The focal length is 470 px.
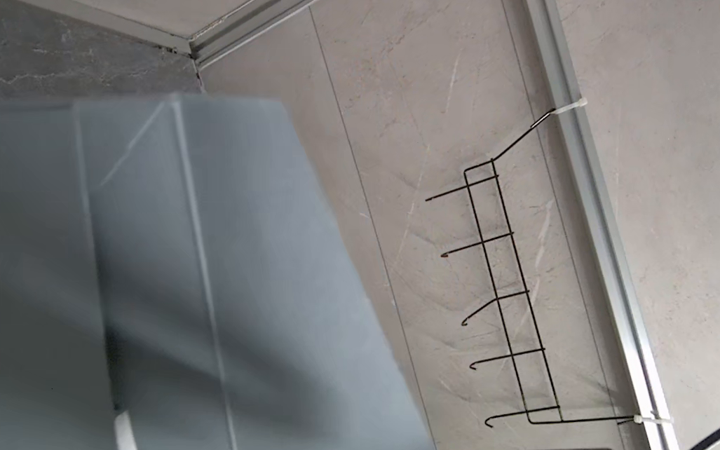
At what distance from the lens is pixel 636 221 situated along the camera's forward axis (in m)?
0.591

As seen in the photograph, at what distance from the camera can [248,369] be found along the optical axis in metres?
0.108

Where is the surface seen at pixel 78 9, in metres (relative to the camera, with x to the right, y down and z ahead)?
(-0.333, -0.236, 0.553)

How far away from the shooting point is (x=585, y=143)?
0.585m

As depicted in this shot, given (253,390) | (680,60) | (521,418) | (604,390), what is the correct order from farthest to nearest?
1. (521,418)
2. (604,390)
3. (680,60)
4. (253,390)

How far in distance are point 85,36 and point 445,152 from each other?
1.539ft

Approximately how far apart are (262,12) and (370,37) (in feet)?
0.562

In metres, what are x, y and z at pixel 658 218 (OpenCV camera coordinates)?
(0.354, -0.005, 0.583)

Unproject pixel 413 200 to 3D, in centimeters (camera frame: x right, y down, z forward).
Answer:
(7.6, -3.1, 69.4)

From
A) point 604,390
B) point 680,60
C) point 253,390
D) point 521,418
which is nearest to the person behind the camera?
point 253,390

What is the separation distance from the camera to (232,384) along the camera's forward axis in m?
0.110

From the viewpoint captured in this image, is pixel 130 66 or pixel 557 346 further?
pixel 557 346

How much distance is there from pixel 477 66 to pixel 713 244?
1.125ft

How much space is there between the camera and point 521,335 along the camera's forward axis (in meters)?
0.654

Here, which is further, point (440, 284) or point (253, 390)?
point (440, 284)

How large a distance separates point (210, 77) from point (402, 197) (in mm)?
378

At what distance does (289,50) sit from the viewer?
74.1cm

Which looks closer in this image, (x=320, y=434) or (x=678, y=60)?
(x=320, y=434)

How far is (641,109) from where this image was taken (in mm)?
579

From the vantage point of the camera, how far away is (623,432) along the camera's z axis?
0.617 m

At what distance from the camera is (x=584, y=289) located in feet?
2.035

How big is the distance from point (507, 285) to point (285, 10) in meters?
0.496

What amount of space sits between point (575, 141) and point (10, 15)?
628 mm
